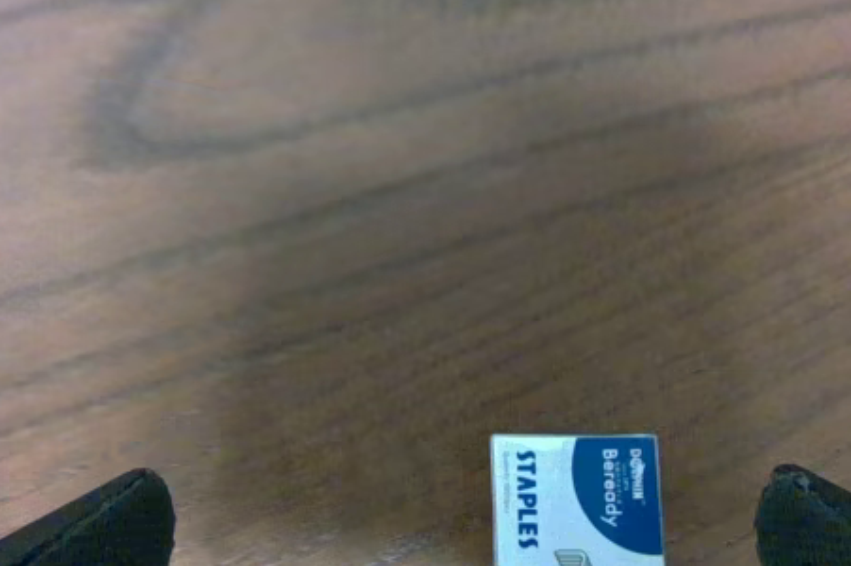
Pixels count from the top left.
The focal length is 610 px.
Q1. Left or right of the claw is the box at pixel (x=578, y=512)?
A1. Right

